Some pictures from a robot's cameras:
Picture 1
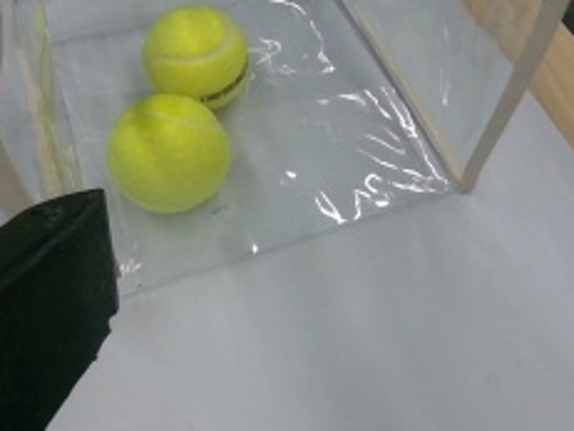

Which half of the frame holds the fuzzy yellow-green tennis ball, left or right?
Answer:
left
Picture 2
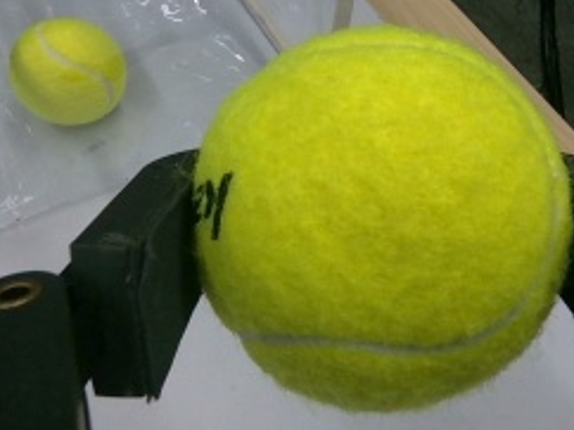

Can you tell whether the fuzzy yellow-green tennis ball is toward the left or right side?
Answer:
right
